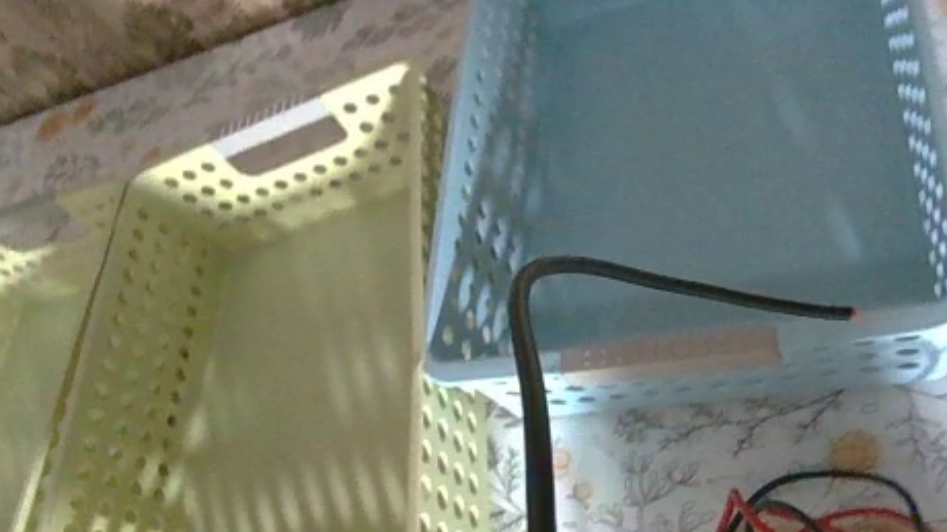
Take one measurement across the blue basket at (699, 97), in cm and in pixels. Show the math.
True span ≈ 21.1 cm
Opposite edges: (451, 132), (941, 91)
Span in pixels = √((941 - 451)² + (132 - 91)²) = 492 px
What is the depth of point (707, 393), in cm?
34.5
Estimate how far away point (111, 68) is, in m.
0.73
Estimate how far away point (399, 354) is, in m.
0.44
